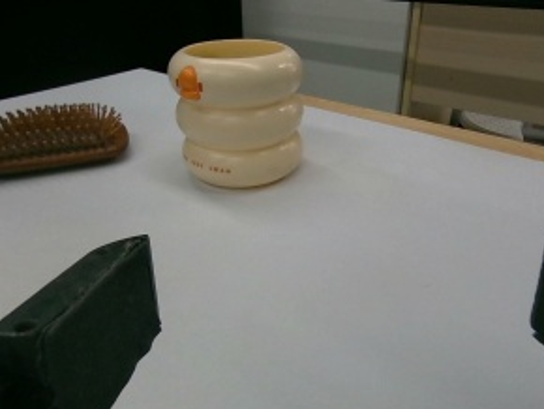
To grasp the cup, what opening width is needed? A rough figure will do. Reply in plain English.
4 inches wide.
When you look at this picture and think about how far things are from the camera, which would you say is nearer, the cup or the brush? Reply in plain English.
The cup is nearer.
